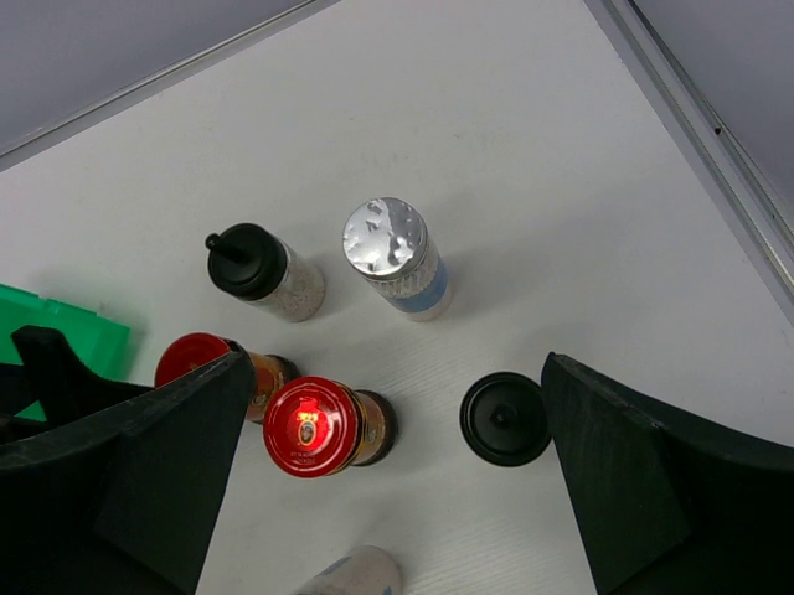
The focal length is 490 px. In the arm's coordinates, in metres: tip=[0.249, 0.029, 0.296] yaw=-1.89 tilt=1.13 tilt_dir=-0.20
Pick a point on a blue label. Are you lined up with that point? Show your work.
Blue label: at (419, 303)
Spot straight below the gripper: (464, 398)
Offset right in the image ~ -0.037 m
Offset up in the image ~ 0.078 m
Image right, in the arm's axes = (cos(yaw), sin(yaw)) = (cos(-1.89), sin(-1.89)) = (-0.314, -0.949)
Image up, in the arm's axes = (-sin(yaw), cos(yaw)) = (0.949, -0.314)
Move = offset right * image right + offset up * image up = -0.037 * (-0.314, -0.949) + 0.078 * (0.949, -0.314) = (0.086, 0.011) m
Target = tip + move = (0.249, 0.029) + (0.086, 0.011) = (0.335, 0.040) m
Length of the move = sqrt(0.086**2 + 0.011**2) = 0.087 m
Lined up (within 0.02 m)? 0.087 >= 0.02, so no
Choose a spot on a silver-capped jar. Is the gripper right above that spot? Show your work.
Silver-capped jar: at (387, 244)
Spot straight below the gripper: (464, 398)
Offset right in the image ~ -0.042 m
Offset up in the image ~ 0.099 m
Image right, in the arm's axes = (cos(yaw), sin(yaw)) = (cos(-1.89), sin(-1.89)) = (-0.314, -0.949)
Image up, in the arm's axes = (-sin(yaw), cos(yaw)) = (0.949, -0.314)
Move = offset right * image right + offset up * image up = -0.042 * (-0.314, -0.949) + 0.099 * (0.949, -0.314) = (0.107, 0.009) m
Target = tip + move = (0.249, 0.029) + (0.107, 0.009) = (0.356, 0.038) m
Length of the move = sqrt(0.107**2 + 0.009**2) = 0.107 m
Lined up (within 0.02 m)? 0.107 >= 0.02, so no
